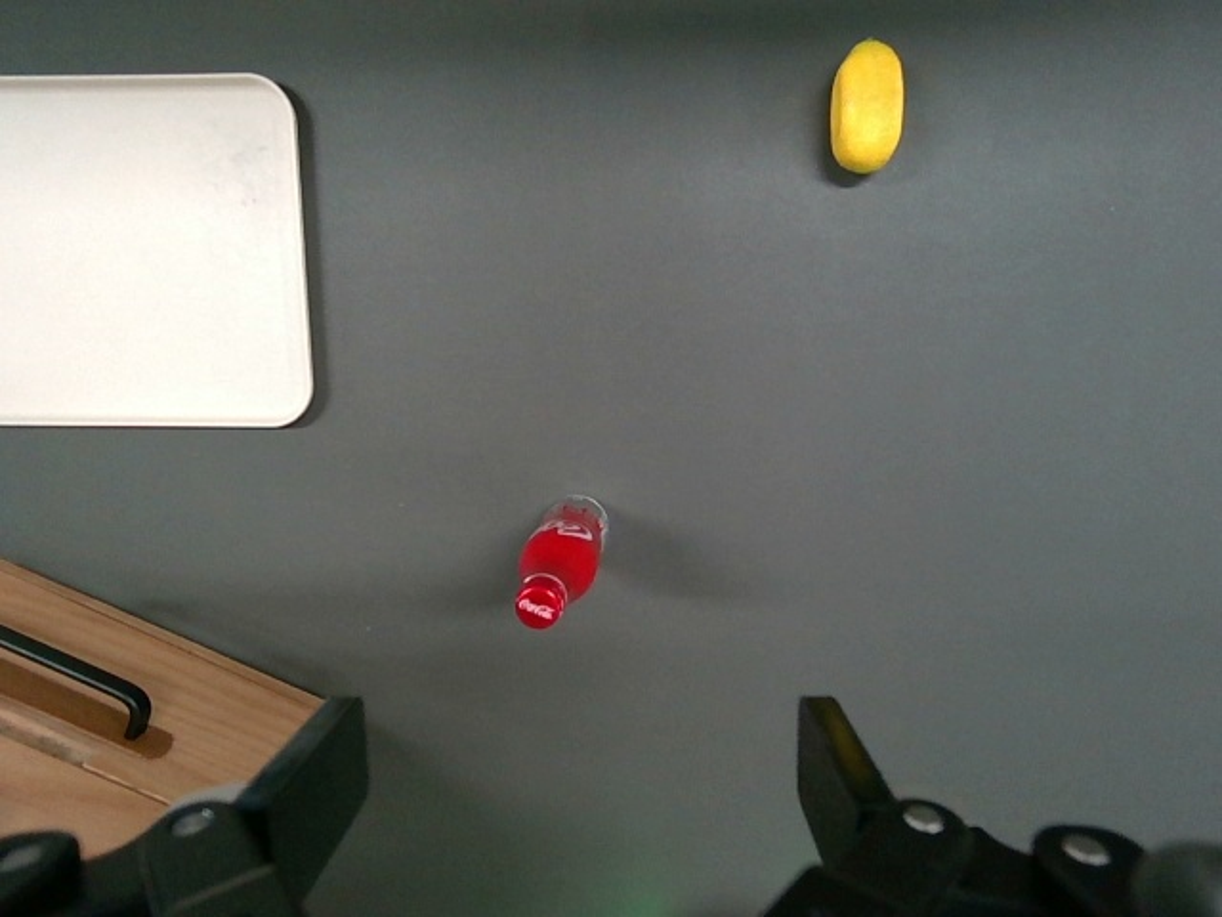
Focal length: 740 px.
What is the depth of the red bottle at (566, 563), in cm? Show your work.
True span ≈ 4.9 cm
Endpoints: (523, 550), (594, 573)
Span in the image = sqrt((594 - 523)^2 + (573 - 550)^2) = 75 px
Depth = focal length * true span / span in the image = 740 * 4.9 / 75 = 48.3 cm
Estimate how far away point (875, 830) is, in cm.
9.6
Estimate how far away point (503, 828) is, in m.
0.650
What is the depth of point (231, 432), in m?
0.605
